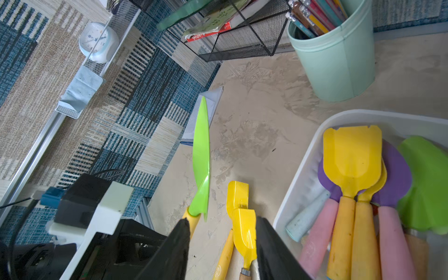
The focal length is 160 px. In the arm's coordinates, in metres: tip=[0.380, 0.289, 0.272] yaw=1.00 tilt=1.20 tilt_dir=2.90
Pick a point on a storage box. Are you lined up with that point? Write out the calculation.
Storage box: pixel (298, 174)
Going straight down, the gripper lands at: (309, 245)
Offset right in the image: about 0.011 m (measured in the arm's xy plane; from this camera angle, the point appears left of the landing spot)
Offset up in the image: about 0.090 m
Image right, in the arm's axes = (cos(yaw), sin(yaw)) = (cos(1.00), sin(1.00)) = (0.540, 0.841)
Image up, in the arm's axes = (-sin(yaw), cos(yaw)) = (-0.841, 0.540)
Move = offset right * image right + offset up * image up = 0.011 * (0.540, 0.841) + 0.090 * (-0.841, 0.540) = (-0.070, 0.058) m
Goal = tip + move = (0.380, 0.289) + (-0.070, 0.058) = (0.310, 0.347) m
Distance to move = sqrt((-0.070)^2 + 0.058^2) = 0.091 m
Lined up (within 0.02 m)? 0.091 >= 0.02, so no
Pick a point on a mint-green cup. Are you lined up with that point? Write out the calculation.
Mint-green cup: pixel (339, 61)
Going straight down, the gripper lands at: (309, 245)
Offset right in the image: about 0.122 m
Offset up in the image: about 0.221 m
Image right, in the arm's axes = (cos(yaw), sin(yaw)) = (cos(1.00), sin(1.00)) = (0.540, 0.841)
Image up, in the arm's axes = (-sin(yaw), cos(yaw)) = (-0.841, 0.540)
Move = offset right * image right + offset up * image up = 0.122 * (0.540, 0.841) + 0.221 * (-0.841, 0.540) = (-0.120, 0.222) m
Goal = tip + move = (0.380, 0.289) + (-0.120, 0.222) = (0.260, 0.511) m
Distance to move = sqrt((-0.120)^2 + 0.222^2) = 0.252 m
Lined up (within 0.02 m)? 0.252 >= 0.02, so no
